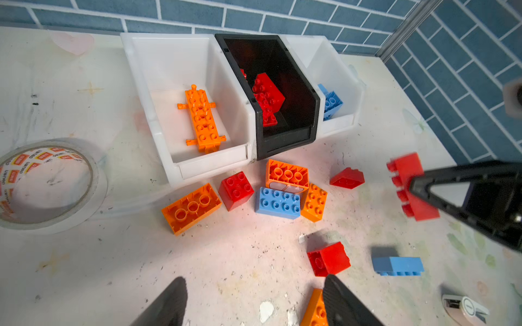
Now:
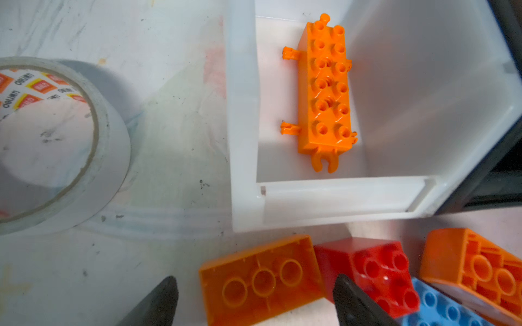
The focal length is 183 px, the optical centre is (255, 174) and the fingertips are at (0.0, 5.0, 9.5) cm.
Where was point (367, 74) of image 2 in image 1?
[221, 108]
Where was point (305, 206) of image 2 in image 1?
[200, 167]
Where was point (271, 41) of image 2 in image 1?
[170, 101]
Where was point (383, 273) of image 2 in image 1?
[236, 183]
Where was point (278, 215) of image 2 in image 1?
[189, 174]
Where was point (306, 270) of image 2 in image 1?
[211, 197]
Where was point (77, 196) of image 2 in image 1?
[85, 204]
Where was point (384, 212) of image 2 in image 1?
[237, 162]
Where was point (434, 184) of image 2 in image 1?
[247, 146]
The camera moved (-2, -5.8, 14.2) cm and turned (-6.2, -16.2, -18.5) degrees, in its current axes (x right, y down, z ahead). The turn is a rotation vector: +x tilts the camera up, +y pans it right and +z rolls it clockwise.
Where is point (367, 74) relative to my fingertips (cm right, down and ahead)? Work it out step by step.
In image 1: (221, 108)
Lens distortion: small
With the camera's turn undone = (221, 108) rotated by (6.2, 16.2, 18.5) degrees = (299, 85)
Shift in x = 299 - 367 = -68 px
Pixels from centre = 299 - 255 = 44 px
Depth = (focal length * move right - pixels from centre * move ahead) / shift = (183 * (-2) - 44 * 14.2) / (-68) = (-366 - 624.8) / (-68) = -990.8 / (-68) = 14.6 cm
Right of the camera: about 9.0 cm
Down from the camera: about -7.5 cm
From the fingertips = (right, down, depth) - fingertips = (9.0, -7.5, 14.6) - (0.0, 5.0, 9.5) = (9.0, -12.5, 5.1) cm
Is that point where the fingertips would close? no
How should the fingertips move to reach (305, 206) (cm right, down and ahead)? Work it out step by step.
In image 1: (200, 167)
Lens distortion: small
With the camera's turn undone = (200, 167) rotated by (6.2, 16.2, 18.5) degrees = (260, 139)
Shift in y = 139 - 206 = -67 px
Pixels from centre = 139 - 174 = -35 px
Depth = (focal length * move down - pixels from centre * move ahead) / shift = (183 * (-5.8) - (-35) * 14.2) / (-67) = (-1061.4 - (-497)) / (-67) = -564.4 / (-67) = 8.4 cm
Right of the camera = (x - centre x) * depth / focal length = (305 - 255) * 8.4 / 183 = 2.3 cm
Down from the camera = (y - centre y) * depth / focal length = (206 - 174) * 8.4 / 183 = 1.5 cm
From the fingertips = (right, down, depth) - fingertips = (2.3, 1.5, 8.4) - (0.0, 5.0, 9.5) = (2.3, -3.5, -1.1) cm
Is that point where the fingertips would close? no
